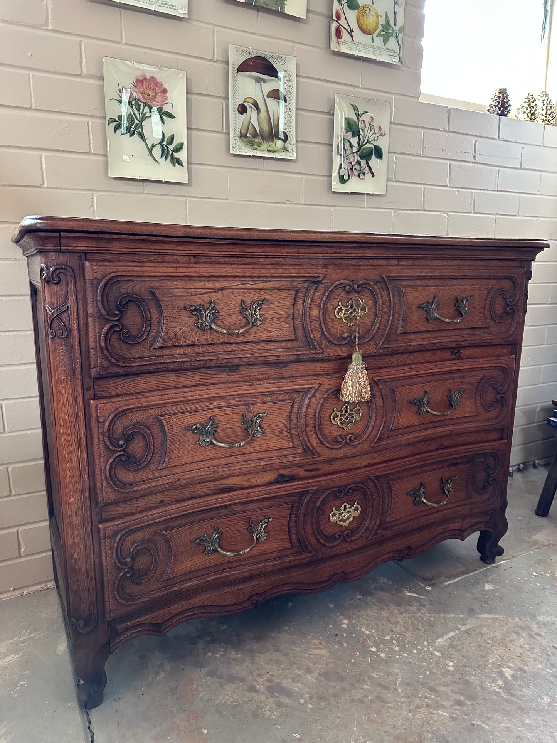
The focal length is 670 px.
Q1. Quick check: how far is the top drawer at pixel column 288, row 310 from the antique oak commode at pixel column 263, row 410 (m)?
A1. approx 0.24 m

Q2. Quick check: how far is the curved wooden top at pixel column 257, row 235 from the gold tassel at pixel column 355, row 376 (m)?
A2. approx 0.41 m

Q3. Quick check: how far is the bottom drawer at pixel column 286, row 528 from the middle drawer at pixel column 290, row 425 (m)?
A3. approx 0.27 m

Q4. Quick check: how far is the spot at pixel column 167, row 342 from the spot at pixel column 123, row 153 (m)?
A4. approx 0.71 m

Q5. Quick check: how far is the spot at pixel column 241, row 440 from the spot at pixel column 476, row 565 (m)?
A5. approx 1.03 m

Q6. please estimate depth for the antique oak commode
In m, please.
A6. Approximately 1.57 m.

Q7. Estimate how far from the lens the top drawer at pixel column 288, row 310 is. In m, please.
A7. The camera is 1.55 m from the top drawer at pixel column 288, row 310.

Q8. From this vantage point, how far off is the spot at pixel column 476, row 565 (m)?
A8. 2.13 m.

